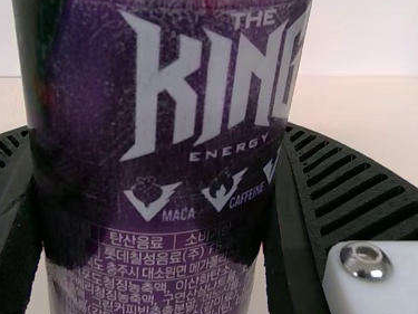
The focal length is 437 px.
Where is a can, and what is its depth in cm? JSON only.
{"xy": [164, 59], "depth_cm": 6.7}
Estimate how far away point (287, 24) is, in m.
0.074
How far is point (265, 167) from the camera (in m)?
0.090
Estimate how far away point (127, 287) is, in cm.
8.8
